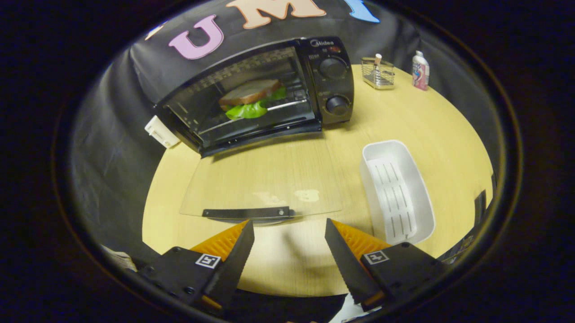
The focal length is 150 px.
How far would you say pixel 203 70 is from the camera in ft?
0.439

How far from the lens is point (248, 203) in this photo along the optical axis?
22.6 centimetres

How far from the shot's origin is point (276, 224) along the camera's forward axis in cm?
19.6

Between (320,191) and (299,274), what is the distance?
0.144m

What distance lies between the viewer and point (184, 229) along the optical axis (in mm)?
225

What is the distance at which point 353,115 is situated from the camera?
281 mm

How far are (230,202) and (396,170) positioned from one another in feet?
0.908

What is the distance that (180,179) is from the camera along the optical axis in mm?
314

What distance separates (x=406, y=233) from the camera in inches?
5.52

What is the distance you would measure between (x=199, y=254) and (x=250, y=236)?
6.6cm

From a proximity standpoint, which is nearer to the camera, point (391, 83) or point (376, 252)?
point (376, 252)

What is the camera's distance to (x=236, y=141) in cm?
27.6

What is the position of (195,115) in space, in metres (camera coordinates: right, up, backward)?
(-0.206, 0.130, -0.250)

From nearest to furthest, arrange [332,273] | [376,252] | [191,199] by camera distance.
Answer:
1. [376,252]
2. [332,273]
3. [191,199]

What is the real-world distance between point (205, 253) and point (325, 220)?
157 mm

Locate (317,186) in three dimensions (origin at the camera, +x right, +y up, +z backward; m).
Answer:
(0.039, -0.033, -0.215)

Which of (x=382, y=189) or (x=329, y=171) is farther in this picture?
(x=329, y=171)

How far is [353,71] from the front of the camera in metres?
0.423

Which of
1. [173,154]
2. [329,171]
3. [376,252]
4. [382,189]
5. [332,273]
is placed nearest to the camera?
[376,252]

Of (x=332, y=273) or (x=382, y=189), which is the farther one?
(x=382, y=189)

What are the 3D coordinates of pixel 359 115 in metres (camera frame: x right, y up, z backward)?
(0.149, 0.130, -0.277)

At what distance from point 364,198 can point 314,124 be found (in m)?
0.161

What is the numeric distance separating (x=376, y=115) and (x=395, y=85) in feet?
0.857
